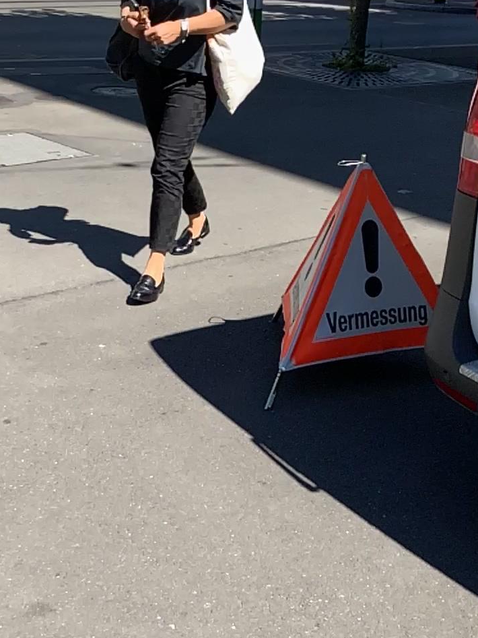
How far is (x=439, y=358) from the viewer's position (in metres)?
2.68

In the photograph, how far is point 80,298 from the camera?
4089 millimetres

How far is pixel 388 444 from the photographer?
3115 mm

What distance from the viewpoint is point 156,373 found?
3439 millimetres

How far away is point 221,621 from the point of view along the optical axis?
2.24 metres

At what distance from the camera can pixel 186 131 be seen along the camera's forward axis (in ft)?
13.6

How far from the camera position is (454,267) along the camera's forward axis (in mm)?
2678

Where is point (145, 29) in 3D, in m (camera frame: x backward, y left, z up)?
(-4.15, 0.36, 1.10)

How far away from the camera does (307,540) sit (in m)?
2.57

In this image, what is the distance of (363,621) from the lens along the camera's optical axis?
2.28m

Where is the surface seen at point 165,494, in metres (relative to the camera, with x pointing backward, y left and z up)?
(-2.73, 0.19, -0.45)

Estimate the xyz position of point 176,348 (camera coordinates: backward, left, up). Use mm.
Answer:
(-3665, 214, -101)
